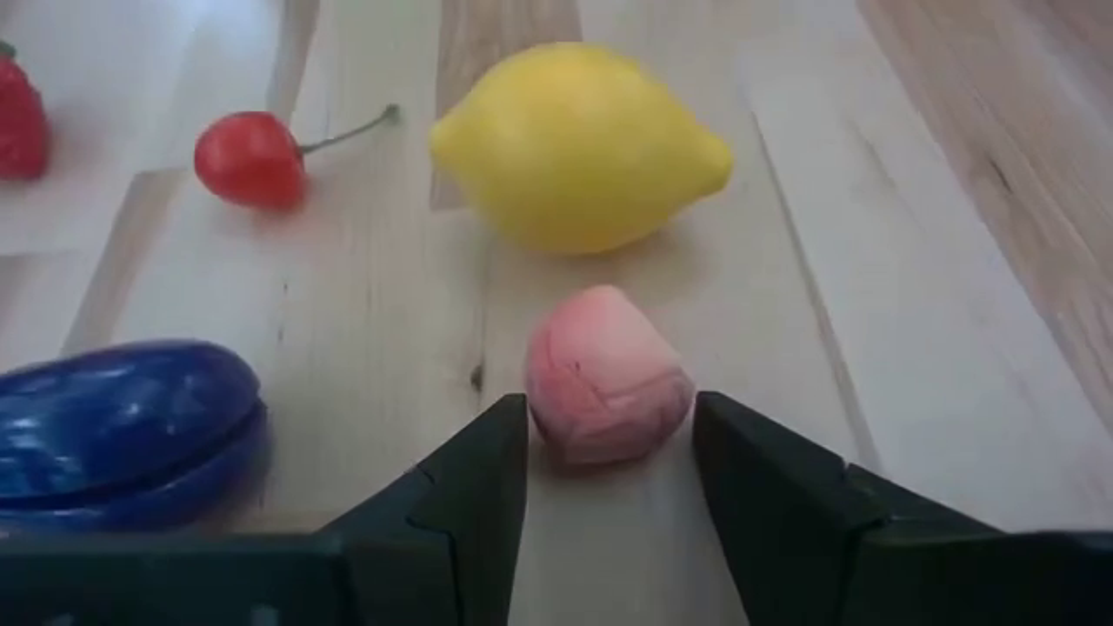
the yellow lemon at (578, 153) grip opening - 4.7 cm
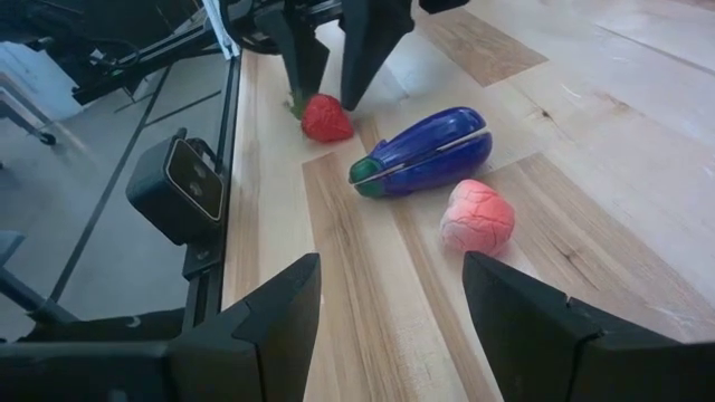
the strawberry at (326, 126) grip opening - 3.1 cm
